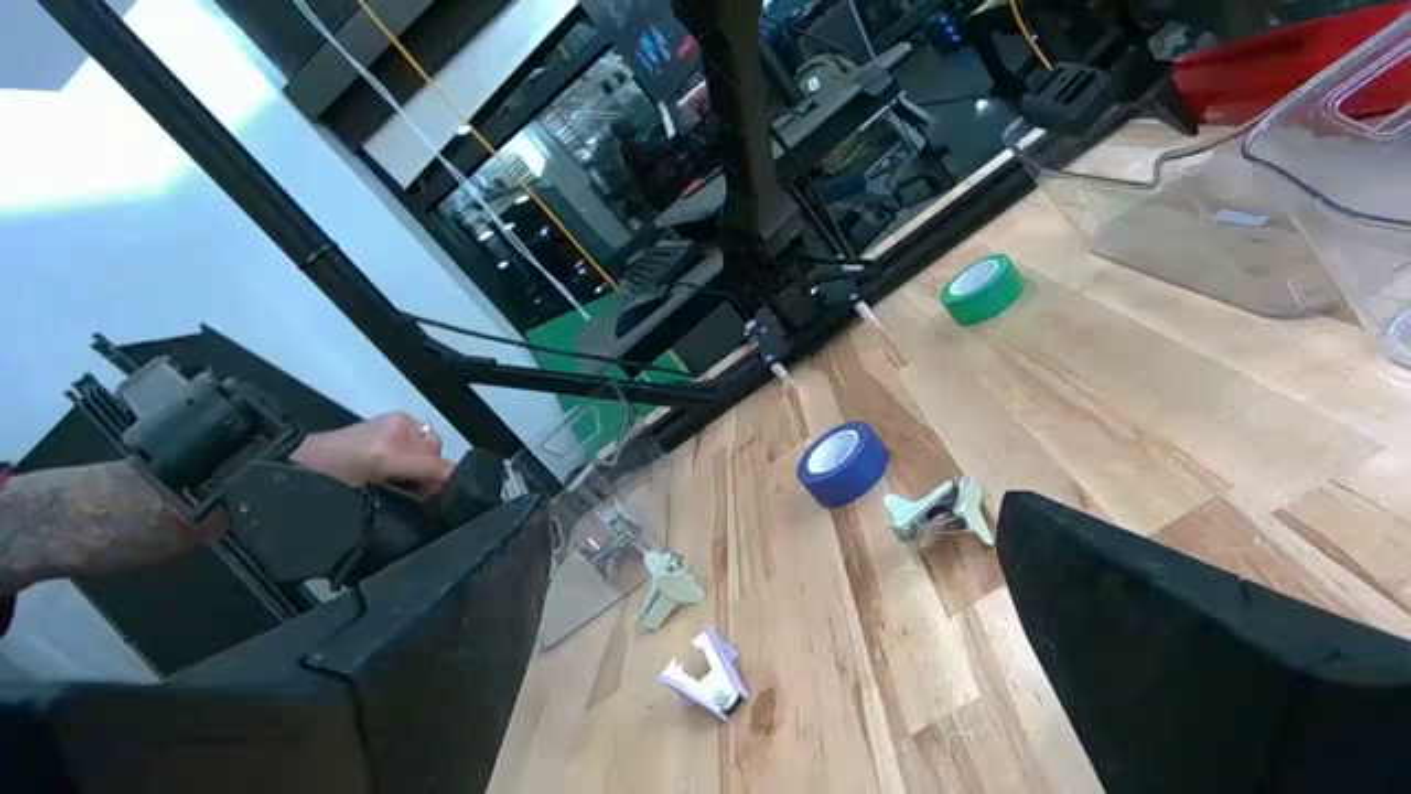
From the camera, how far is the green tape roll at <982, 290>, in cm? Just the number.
54.9

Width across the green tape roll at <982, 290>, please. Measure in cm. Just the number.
5.8

